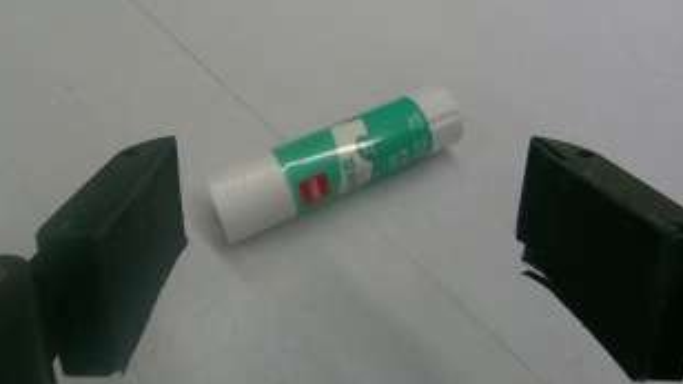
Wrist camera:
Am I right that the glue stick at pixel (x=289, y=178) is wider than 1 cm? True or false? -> true
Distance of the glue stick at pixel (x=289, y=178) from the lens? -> 0.168 m
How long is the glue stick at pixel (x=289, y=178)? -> 0.095 m
